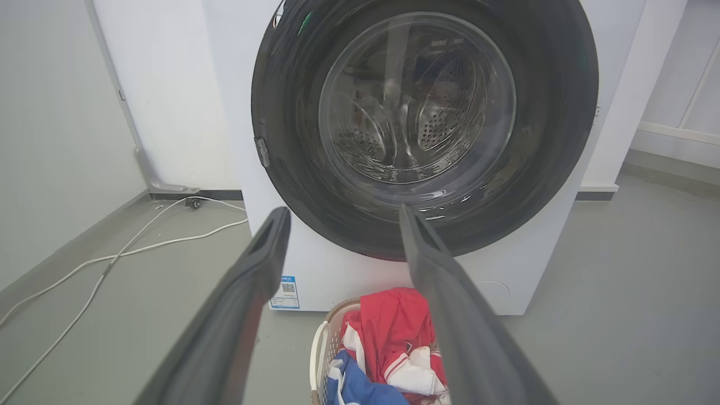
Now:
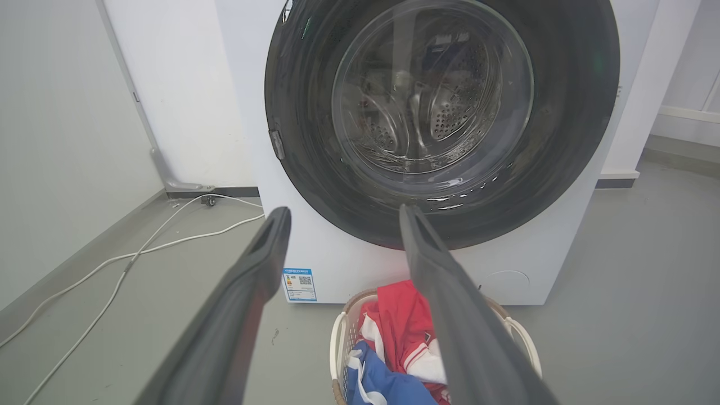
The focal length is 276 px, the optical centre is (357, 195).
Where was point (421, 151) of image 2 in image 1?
[407, 160]
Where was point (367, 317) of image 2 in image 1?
[349, 327]
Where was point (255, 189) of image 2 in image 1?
[239, 192]
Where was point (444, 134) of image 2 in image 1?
[430, 144]
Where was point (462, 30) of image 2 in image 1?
[450, 46]
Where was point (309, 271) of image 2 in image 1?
[293, 278]
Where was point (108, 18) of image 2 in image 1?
[96, 15]
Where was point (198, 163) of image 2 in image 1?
[184, 164]
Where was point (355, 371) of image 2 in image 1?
[335, 381]
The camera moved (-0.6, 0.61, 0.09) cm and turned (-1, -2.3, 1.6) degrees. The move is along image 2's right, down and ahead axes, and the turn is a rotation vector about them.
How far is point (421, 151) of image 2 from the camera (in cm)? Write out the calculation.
Same point in image 1: (407, 160)
Lens distortion: small
Without the rotation = (407, 160) rotated by (1, 2.3, -1.6) degrees = (418, 153)
Shift in x = 418 − 421 = -3 px, too small to triangulate
Estimated depth ≈ 50.4 cm
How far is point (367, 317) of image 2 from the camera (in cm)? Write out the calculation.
Same point in image 1: (349, 327)
Lens distortion: small
Without the rotation = (349, 327) rotated by (1, 2.3, -1.6) degrees = (364, 321)
Shift in y = 321 − 317 = 4 px, too small to triangulate
Estimated depth ≈ 50.2 cm
